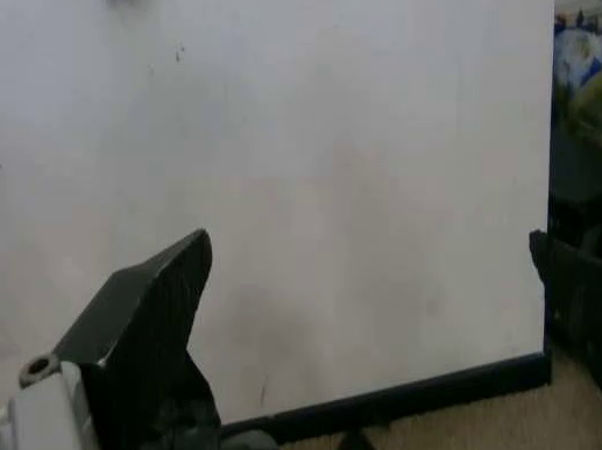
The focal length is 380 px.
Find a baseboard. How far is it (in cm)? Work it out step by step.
Position in the image: (523, 372)
Endpoints: (268, 432), (550, 367)
Size in the image = sqrt((550 - 268)^2 + (432 - 367)^2) = 289 px
Physical size ≈ 47.8 cm
Distance = focal length * physical size / size in the image = 380 * 47.8 / 289 = 62.9 cm
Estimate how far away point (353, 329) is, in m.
0.596
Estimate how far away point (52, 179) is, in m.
0.516
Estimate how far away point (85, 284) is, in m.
0.566
